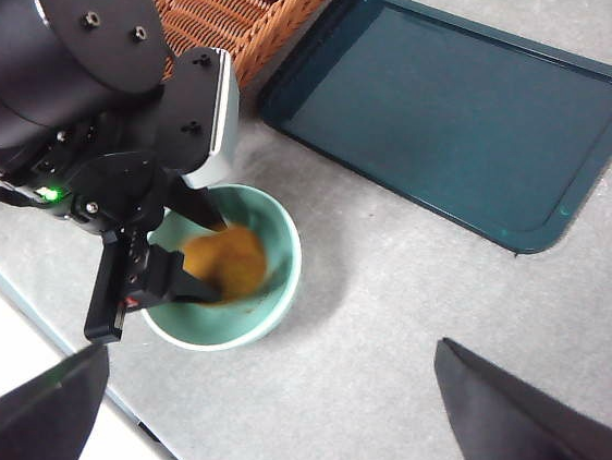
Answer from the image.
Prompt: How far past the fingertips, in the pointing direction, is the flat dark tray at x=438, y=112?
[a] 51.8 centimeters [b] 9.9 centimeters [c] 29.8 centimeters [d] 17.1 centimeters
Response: c

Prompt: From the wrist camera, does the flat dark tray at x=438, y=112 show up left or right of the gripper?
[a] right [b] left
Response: a

